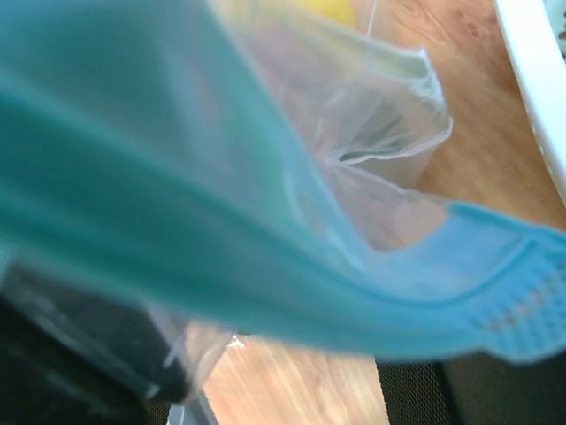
**Range to pixel (527, 35)? Reply in plain English.**
It's roughly 11.1cm from the lens.

**Range to pixel (450, 142)? Reply in plain English.**
It's roughly 19.5cm from the lens.

**Range to pixel (368, 21)? Reply in plain English.**
It's roughly 21.9cm from the lens.

**Range to pixel (356, 374)? Reply in plain English.**
It's roughly 19.4cm from the lens.

**Range to pixel (495, 56)? Reply in plain English.**
It's roughly 19.3cm from the lens.

